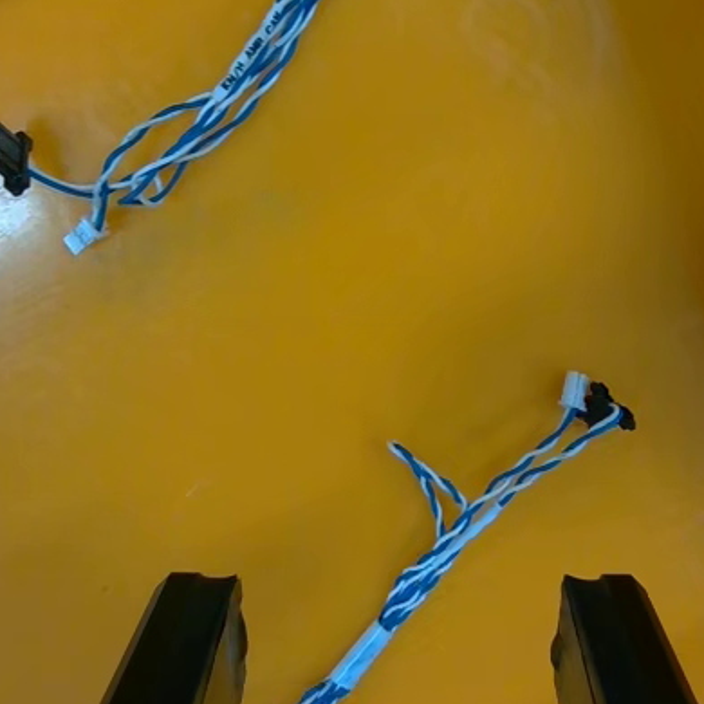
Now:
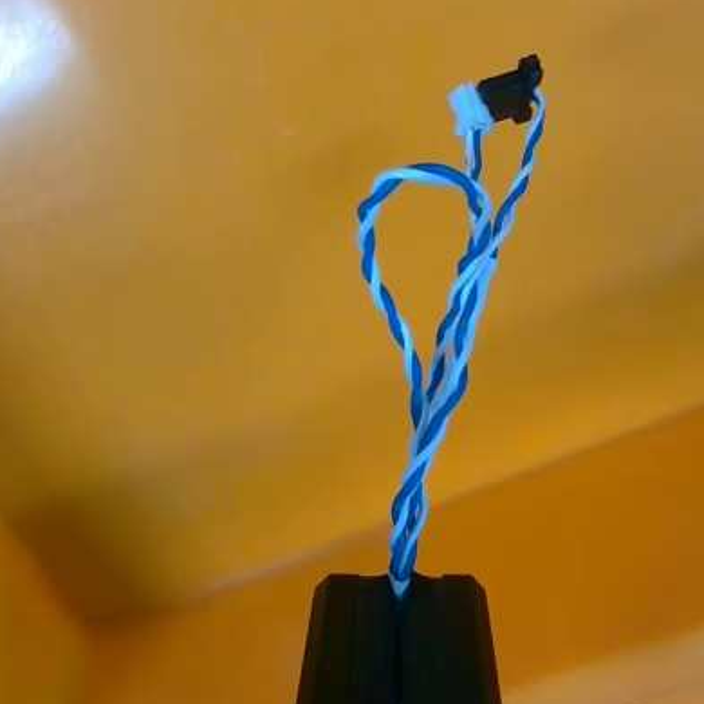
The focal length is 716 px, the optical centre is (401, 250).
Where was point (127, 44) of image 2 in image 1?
[38, 516]
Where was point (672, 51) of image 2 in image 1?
[589, 483]
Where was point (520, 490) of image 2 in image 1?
out of view
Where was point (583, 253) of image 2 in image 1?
[519, 672]
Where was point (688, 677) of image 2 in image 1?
out of view
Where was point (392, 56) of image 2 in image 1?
[310, 511]
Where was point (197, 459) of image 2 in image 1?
out of view
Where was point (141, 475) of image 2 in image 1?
out of view
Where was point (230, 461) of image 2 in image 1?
out of view
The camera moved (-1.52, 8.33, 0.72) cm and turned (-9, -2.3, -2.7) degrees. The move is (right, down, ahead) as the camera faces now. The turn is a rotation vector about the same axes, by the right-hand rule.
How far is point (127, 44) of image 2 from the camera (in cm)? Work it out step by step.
Same point in image 1: (38, 516)
Lens distortion: small
Without the rotation = (38, 516) rotated by (9, 2.3, 2.7) degrees = (79, 375)
Disparity in y = 375 − 44 = 331 px
Pixels from centre = 375 − 250 = 125 px
Depth = (focal length × move down − pixels from centre × move ahead) ÷ disparity = (716 × 8.33 − 125 × 0.72) ÷ 331 = (5964.28 − 90) ÷ 331 = 5874.28 ÷ 331 = 17.7 cm
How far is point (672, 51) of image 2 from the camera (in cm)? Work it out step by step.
Same point in image 1: (589, 483)
Lens distortion: small
Without the rotation = (589, 483) rotated by (9, 2.3, 2.7) degrees = (604, 374)
Disparity in y = 374 − 51 = 323 px
Pixels from centre = 374 − 250 = 124 px
Depth = (focal length × move down − pixels from centre × move ahead) ÷ disparity = (716 × 8.33 − 124 × 0.72) ÷ 323 = (5964.28 − 89.28) ÷ 323 = 5875 ÷ 323 = 18.2 cm
